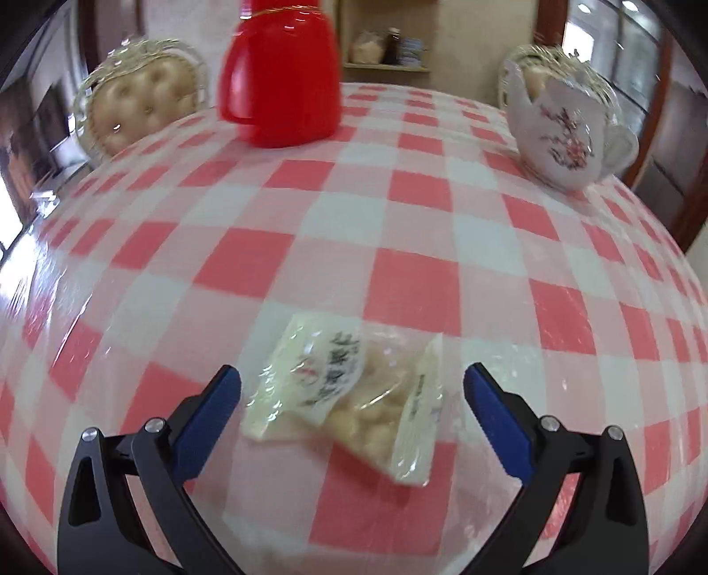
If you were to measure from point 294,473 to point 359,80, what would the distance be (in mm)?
1086

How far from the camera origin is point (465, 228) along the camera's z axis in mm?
195

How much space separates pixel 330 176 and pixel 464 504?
0.851ft

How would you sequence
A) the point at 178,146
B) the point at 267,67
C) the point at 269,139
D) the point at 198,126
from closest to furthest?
1. the point at 267,67
2. the point at 269,139
3. the point at 178,146
4. the point at 198,126

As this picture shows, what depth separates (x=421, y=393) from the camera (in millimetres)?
103

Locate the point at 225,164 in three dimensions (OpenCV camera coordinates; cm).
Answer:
(-14.2, -14.2, 25.9)

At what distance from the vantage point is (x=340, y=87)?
26.8 centimetres

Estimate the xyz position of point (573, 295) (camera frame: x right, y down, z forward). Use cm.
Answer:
(16.8, 0.3, 15.8)

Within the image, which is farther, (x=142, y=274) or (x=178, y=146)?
(x=178, y=146)

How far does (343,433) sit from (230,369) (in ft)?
0.173

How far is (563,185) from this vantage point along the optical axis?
9.57 inches

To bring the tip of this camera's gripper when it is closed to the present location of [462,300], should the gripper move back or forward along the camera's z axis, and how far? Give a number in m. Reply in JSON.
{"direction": "forward", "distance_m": 0.023}

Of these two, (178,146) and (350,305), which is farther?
(178,146)

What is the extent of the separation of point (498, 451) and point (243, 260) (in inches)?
6.82

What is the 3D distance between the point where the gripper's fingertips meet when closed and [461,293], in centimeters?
7.9

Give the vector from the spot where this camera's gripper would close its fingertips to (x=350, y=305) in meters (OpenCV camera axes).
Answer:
(-0.001, -0.027, 0.019)

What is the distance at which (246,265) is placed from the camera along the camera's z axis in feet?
0.547

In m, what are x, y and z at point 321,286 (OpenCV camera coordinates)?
(-0.018, -0.003, 0.157)

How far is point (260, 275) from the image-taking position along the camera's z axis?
0.161m

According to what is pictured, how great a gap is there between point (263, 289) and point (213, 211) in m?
0.105

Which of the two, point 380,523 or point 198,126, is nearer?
point 380,523

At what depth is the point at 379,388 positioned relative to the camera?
0.105 m

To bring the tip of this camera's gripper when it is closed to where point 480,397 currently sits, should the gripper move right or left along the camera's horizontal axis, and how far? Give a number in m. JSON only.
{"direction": "right", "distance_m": 0.050}

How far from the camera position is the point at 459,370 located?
0.416 feet

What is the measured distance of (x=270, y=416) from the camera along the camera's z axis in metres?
0.111

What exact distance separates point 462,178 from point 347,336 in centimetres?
21.1

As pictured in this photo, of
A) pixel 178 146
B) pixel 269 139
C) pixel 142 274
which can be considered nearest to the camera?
pixel 142 274
